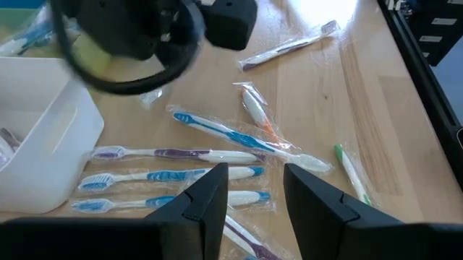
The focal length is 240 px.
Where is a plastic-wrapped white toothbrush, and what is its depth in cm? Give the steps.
Location: (105, 152)
Edges: (92, 152), (263, 157)
Apparent size = √((263 - 92)² + (157 - 152)²) = 171 px
Real size ≈ 18.6 cm
Distance = focal length × real size / apparent size = 240 × 18.6 / 171 = 26.1 cm
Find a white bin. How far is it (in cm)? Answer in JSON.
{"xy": [48, 111], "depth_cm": 19.8}
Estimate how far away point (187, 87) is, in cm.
32.3
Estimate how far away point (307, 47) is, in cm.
37.3
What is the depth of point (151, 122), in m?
0.288
